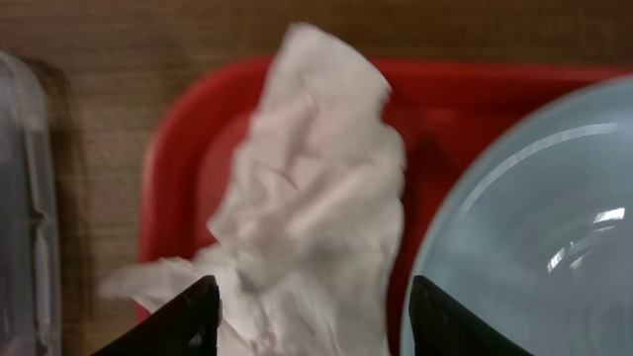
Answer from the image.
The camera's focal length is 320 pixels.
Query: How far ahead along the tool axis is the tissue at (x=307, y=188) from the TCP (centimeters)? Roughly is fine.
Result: 3 centimeters.
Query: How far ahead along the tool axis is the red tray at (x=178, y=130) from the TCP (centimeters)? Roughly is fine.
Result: 4 centimeters.
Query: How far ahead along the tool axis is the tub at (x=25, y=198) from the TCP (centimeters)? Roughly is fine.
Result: 4 centimeters.
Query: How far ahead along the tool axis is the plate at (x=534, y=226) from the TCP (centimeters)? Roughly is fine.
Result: 3 centimeters.
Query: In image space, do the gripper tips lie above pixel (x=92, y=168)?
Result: No.
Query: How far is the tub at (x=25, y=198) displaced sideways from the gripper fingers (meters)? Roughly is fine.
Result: Left 0.11 meters.
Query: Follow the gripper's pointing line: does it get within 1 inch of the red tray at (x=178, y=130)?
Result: No.
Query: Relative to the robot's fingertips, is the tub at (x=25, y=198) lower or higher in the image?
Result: Higher.
